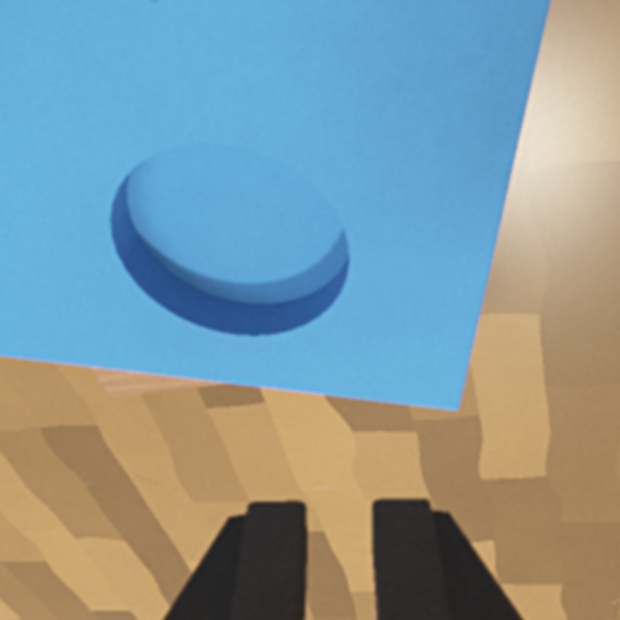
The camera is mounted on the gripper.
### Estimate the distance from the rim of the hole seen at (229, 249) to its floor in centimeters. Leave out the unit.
1.1

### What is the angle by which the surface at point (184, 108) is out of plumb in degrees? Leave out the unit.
90

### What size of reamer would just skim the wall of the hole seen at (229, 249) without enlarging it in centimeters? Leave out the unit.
4.9

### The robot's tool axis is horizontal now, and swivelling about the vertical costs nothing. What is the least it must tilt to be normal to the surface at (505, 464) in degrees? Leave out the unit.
90

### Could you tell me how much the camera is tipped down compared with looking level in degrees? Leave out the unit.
46

